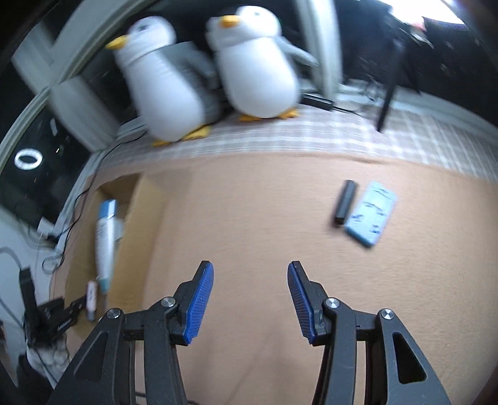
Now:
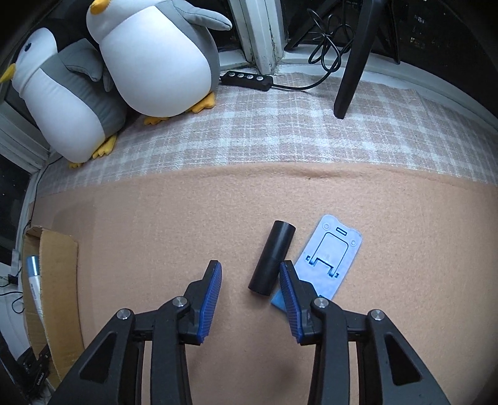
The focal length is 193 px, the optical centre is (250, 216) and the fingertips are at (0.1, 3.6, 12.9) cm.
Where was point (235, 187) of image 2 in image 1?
[317, 164]
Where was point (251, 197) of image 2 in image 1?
[328, 169]
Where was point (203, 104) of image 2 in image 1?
[288, 114]
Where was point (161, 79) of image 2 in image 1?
[267, 89]
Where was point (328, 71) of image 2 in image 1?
[371, 99]
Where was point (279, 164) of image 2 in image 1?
[344, 154]
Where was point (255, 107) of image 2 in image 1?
[325, 121]
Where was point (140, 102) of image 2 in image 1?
[247, 101]
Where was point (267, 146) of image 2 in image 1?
[336, 144]
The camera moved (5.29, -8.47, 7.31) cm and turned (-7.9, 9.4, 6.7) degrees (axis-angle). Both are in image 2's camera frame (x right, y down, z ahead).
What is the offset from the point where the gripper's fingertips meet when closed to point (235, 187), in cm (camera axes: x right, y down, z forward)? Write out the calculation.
Match in image 1: (317, 164)
Lens distortion: too large to triangulate
Estimated depth ≈ 16.2 cm
Right of the camera = (x - centre x) · depth / focal length = (235 - 250) · 16.2 / 193 = -1.3 cm
Down from the camera = (y - centre y) · depth / focal length = (187 - 216) · 16.2 / 193 = -2.4 cm
From the fingertips = (right, down, depth) - fingertips = (-1.3, -2.4, 16.2) - (0.1, 3.6, 12.9) = (-1.4, -6.0, 3.3) cm
Between the fingers? no
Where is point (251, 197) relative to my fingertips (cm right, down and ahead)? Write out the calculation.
Match in image 1: (328, 169)
Lens distortion: too large to triangulate
Estimated depth ≈ 15.7 cm
Right of the camera = (x - centre x) · depth / focal length = (251 - 250) · 15.7 / 193 = 0.1 cm
Down from the camera = (y - centre y) · depth / focal length = (197 - 216) · 15.7 / 193 = -1.5 cm
From the fingertips = (right, down, depth) - fingertips = (0.1, -1.5, 15.7) - (0.1, 3.6, 12.9) = (0.0, -5.1, 2.8) cm
Between the fingers? no
